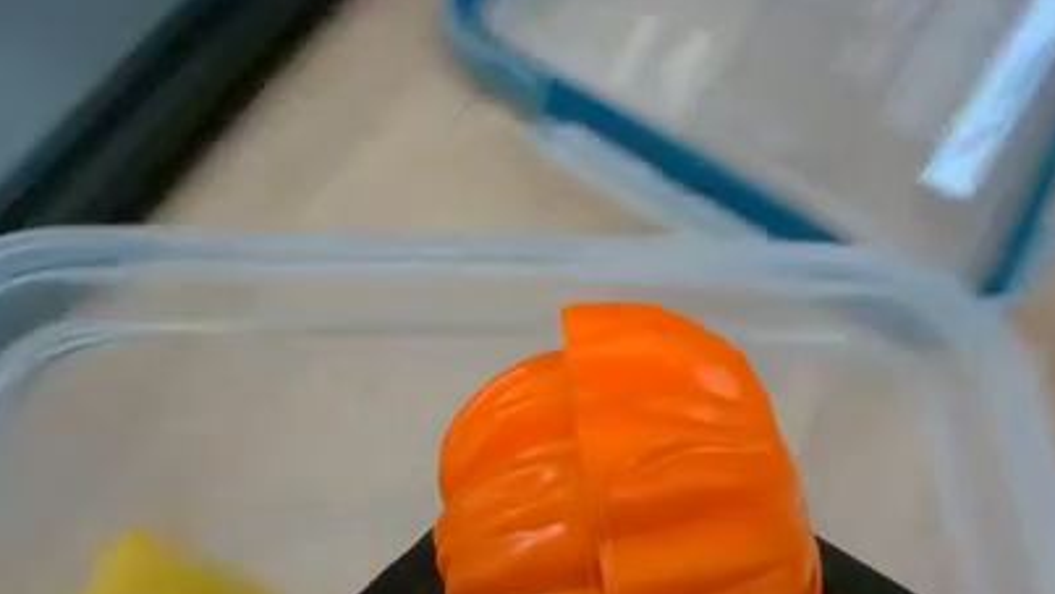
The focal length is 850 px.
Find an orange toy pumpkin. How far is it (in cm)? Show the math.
Pixel: (626, 545)
Endpoints: (447, 591), (816, 551)
Apparent size = sqrt((816 - 447)^2 + (591 - 551)^2) = 371 px
Physical size: about 3.5 cm
Distance from the camera = focal length * physical size / apparent size = 850 * 3.5 / 371 = 8.0 cm
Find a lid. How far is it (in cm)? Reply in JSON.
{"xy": [841, 77], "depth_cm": 23.4}
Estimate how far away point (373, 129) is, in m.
0.215
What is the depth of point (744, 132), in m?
0.224
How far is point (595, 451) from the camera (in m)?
0.077
